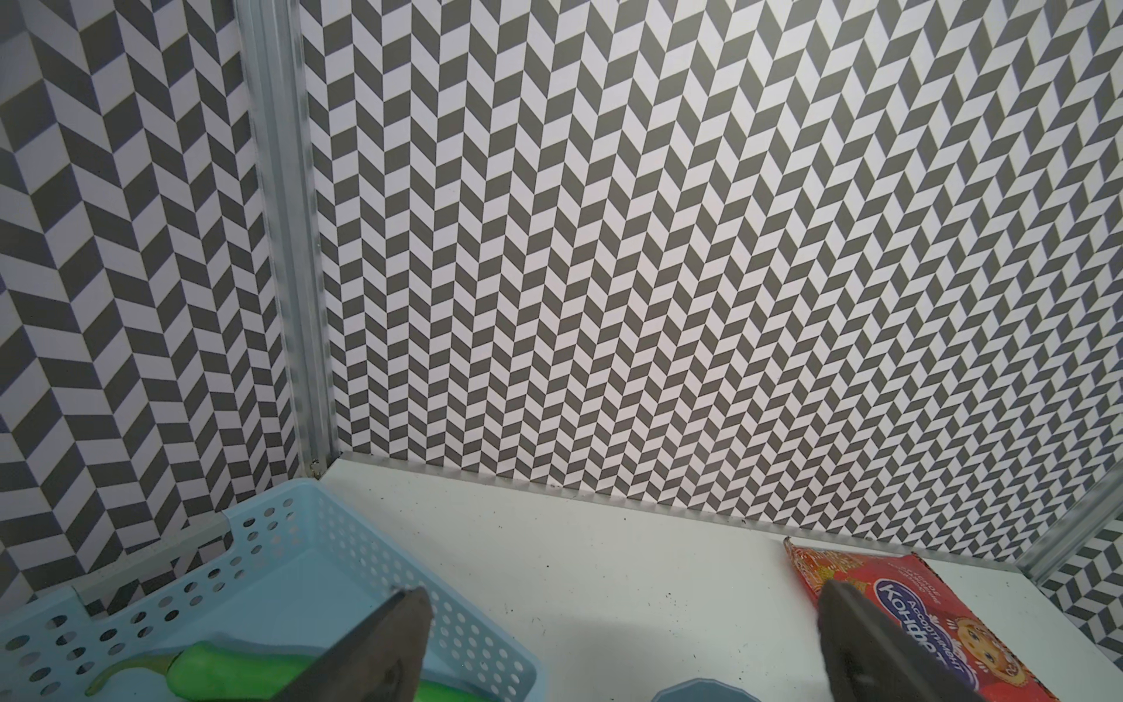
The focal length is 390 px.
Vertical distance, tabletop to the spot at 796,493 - 60 millimeters
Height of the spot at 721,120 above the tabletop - 459 millimeters
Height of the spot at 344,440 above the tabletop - 0 millimeters
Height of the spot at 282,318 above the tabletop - 170 millimeters
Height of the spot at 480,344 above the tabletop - 181 millimeters
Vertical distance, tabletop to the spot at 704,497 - 20 millimeters
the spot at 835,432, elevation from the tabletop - 170 millimeters
